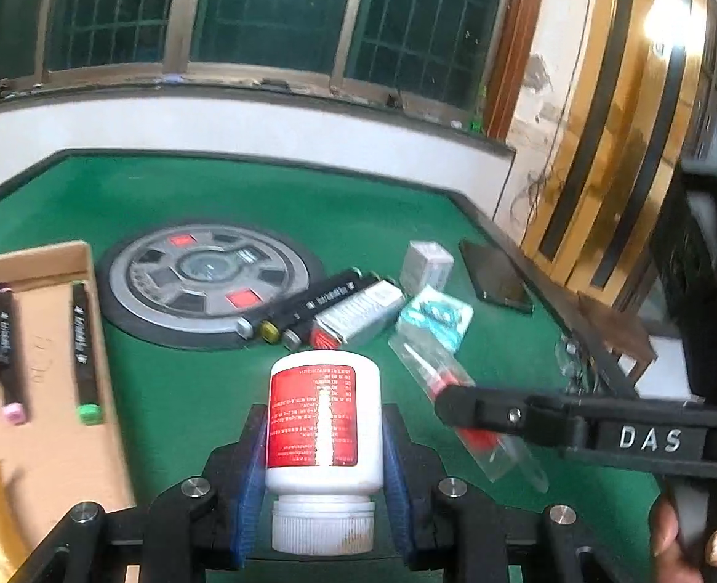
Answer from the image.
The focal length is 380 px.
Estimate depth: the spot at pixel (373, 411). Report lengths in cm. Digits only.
10.6
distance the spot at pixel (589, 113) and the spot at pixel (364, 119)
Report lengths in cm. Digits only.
92.6
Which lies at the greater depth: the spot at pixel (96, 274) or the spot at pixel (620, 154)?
spot at pixel (620, 154)
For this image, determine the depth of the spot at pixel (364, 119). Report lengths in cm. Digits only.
122.7
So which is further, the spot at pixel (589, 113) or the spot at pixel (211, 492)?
spot at pixel (589, 113)
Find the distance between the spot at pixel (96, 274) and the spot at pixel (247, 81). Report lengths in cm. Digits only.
113.4
